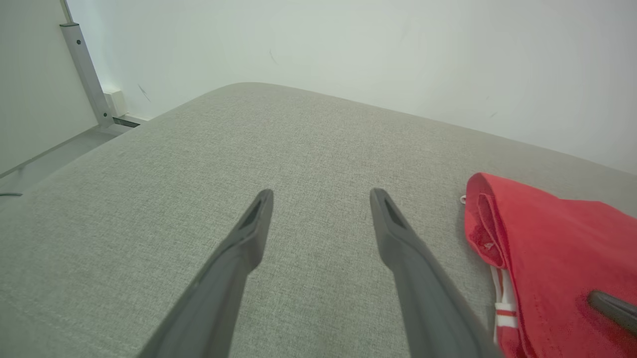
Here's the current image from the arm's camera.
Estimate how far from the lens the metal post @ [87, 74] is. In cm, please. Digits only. 66.3
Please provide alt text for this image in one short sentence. A robotic gripper faces a grey surface with a red cloth on the right.
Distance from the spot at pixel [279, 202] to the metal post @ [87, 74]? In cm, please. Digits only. 84.2
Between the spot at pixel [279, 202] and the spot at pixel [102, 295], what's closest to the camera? spot at pixel [102, 295]
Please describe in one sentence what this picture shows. The picture shows two gripper fingers above a largely empty grey surface, with a folded red cloth with white trim at the right and a pale wall behind.
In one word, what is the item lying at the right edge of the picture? Cloth
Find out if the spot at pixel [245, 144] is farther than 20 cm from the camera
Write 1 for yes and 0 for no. 1
